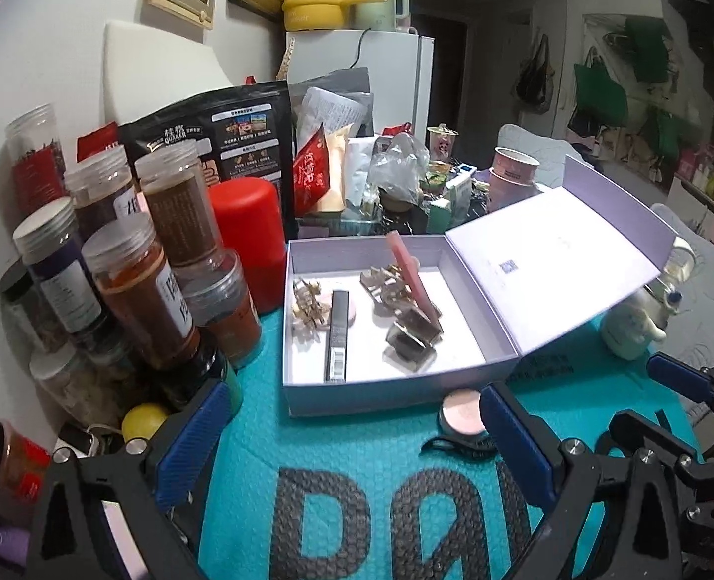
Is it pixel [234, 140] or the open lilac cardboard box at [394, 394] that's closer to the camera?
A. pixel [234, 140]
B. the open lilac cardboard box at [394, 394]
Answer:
B. the open lilac cardboard box at [394, 394]
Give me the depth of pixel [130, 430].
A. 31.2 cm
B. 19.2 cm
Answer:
B. 19.2 cm
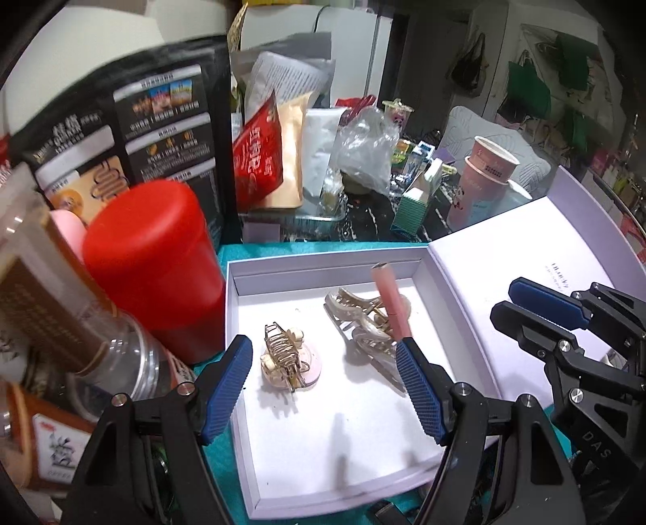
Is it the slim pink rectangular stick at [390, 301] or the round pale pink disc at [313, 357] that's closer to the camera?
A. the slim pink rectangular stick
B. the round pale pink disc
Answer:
A. the slim pink rectangular stick
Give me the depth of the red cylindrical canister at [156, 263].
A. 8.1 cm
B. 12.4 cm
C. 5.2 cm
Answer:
B. 12.4 cm
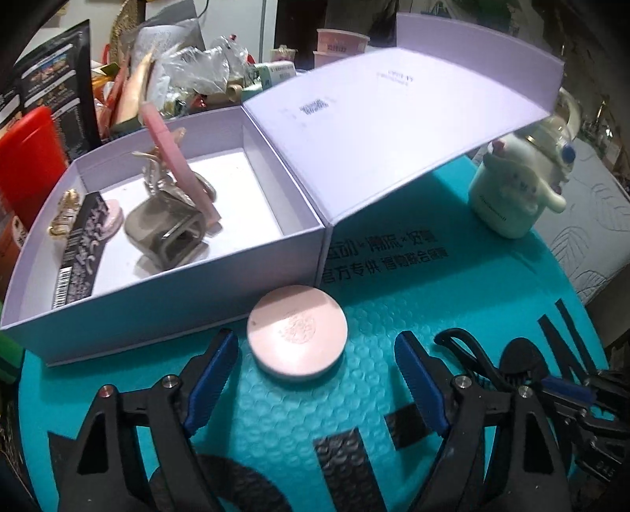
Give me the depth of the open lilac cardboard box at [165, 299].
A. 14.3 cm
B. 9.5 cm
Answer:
B. 9.5 cm
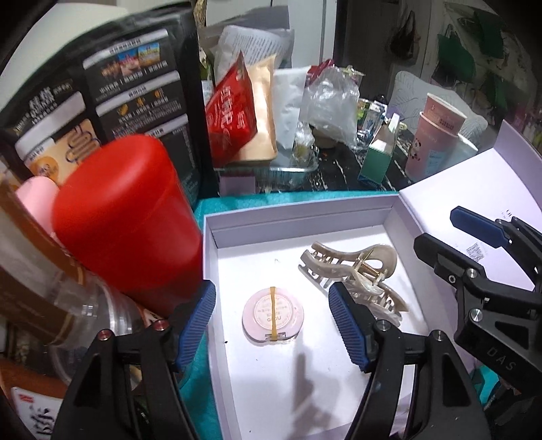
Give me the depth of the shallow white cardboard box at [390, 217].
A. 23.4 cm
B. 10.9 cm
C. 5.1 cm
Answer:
A. 23.4 cm
